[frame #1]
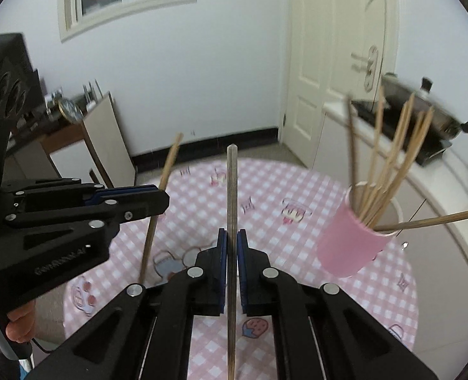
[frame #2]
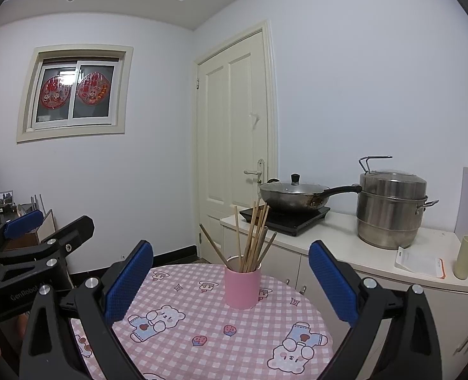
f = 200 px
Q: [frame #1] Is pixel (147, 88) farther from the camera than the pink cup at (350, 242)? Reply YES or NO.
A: YES
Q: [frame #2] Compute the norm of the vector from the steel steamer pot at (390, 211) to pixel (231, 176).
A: 116.3 centimetres or so.
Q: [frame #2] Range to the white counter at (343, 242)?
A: The depth is 56.9 centimetres.
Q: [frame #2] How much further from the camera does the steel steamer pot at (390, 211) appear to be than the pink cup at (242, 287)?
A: 7.3 centimetres behind.
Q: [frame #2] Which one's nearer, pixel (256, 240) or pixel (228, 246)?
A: Going with pixel (256, 240).
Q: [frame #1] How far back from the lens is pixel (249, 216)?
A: Estimated at 30.9 centimetres.
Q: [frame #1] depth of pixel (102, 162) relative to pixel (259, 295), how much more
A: Roughly 81.4 centimetres farther from the camera.
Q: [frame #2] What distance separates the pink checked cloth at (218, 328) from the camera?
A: Close to 32.9 centimetres.
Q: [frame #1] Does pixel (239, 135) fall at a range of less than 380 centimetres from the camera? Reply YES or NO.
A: YES
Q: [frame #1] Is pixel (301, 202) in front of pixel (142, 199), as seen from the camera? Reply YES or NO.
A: NO
